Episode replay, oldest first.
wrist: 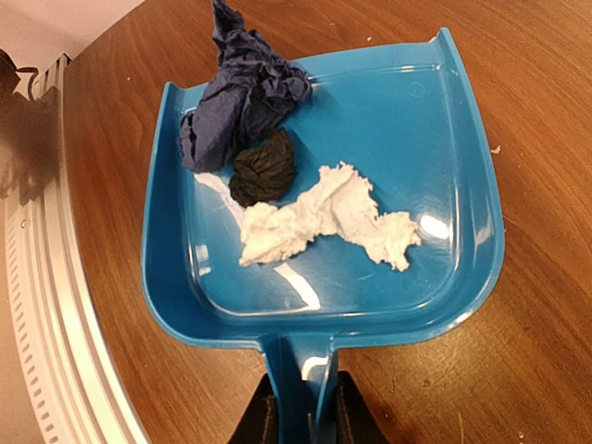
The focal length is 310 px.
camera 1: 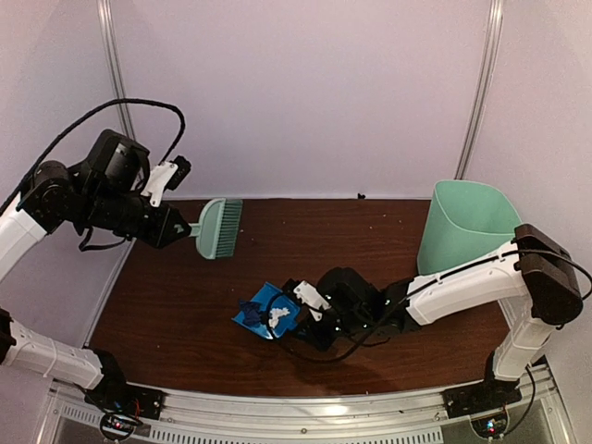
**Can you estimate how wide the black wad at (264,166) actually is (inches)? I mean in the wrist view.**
The true width of the black wad at (264,166) is 0.9 inches.

